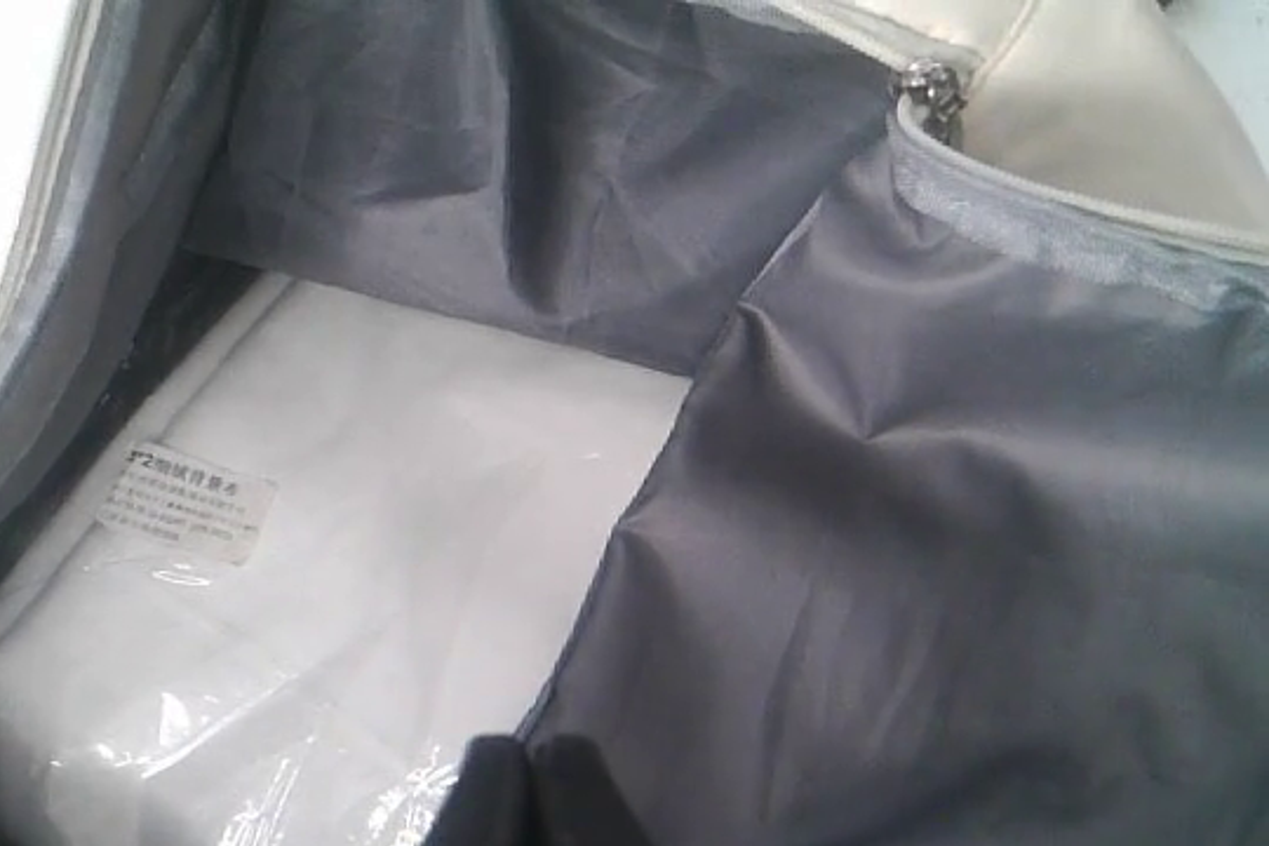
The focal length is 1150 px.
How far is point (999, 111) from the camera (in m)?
0.26
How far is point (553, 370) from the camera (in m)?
0.36
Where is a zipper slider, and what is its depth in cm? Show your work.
Position in the image: (931, 83)
Edges: (910, 64), (960, 123)
Size in the image = √((960 - 910)² + (123 - 64)²) = 77 px
Physical size ≈ 1.8 cm
Depth = focal length · physical size / size in the image = 1150 · 1.8 / 77 = 26.9 cm
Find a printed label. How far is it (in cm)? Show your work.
Position in the image: (175, 499)
Edges: (119, 482), (259, 527)
Size in the image = √((259 - 119)² + (527 - 482)²) = 147 px
Physical size ≈ 4.7 cm
Depth = focal length · physical size / size in the image = 1150 · 4.7 / 147 = 36.8 cm
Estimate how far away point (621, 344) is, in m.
0.35
